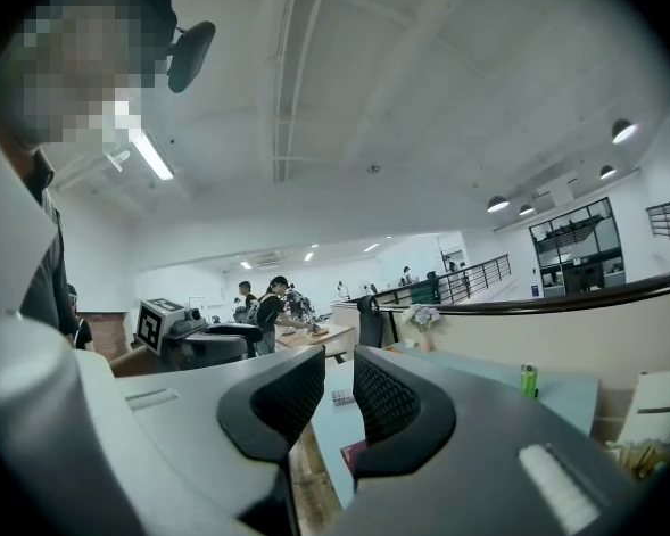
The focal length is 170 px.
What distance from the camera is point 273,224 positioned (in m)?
2.778

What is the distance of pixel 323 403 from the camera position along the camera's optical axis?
0.675m

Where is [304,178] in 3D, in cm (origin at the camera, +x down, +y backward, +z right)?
(-170.9, -300.0, -59.5)

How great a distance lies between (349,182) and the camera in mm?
3215

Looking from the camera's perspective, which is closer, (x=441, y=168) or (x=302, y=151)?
(x=302, y=151)

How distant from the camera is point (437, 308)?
910 mm

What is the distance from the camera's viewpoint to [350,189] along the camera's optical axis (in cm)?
320.5

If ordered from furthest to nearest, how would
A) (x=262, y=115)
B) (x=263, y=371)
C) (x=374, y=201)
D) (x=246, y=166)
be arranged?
(x=374, y=201)
(x=246, y=166)
(x=262, y=115)
(x=263, y=371)

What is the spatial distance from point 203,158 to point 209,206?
2.763 feet

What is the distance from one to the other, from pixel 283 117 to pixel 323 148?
37.72 inches

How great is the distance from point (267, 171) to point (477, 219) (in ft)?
18.956

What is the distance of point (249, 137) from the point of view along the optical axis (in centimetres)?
186.0

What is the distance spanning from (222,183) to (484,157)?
5.494 metres

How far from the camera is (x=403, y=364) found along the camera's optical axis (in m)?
0.080

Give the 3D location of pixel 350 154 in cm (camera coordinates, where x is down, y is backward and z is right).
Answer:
(-201.6, -267.1, 27.2)

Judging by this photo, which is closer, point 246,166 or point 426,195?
point 246,166

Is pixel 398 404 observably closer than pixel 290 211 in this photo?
Yes

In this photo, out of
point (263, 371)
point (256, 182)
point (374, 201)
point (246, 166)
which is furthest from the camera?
point (374, 201)

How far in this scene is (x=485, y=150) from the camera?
2463 mm

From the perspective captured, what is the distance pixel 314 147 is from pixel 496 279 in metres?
6.684

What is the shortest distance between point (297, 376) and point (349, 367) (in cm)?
110.4

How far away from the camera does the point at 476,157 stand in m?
2.700

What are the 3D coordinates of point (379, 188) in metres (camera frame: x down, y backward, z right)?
(-1.702, -3.368, 0.943)
